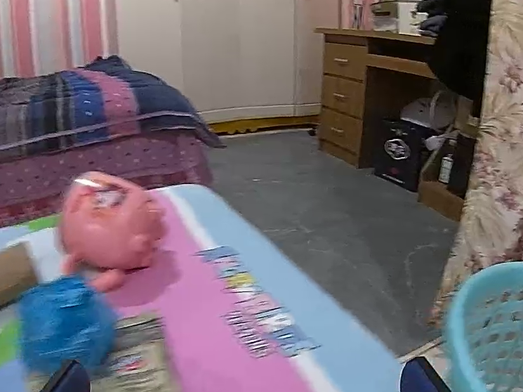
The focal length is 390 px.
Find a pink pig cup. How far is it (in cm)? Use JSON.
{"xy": [110, 228], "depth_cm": 28.7}
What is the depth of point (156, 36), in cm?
206.1
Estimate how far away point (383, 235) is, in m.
1.397
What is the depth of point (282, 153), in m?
2.206
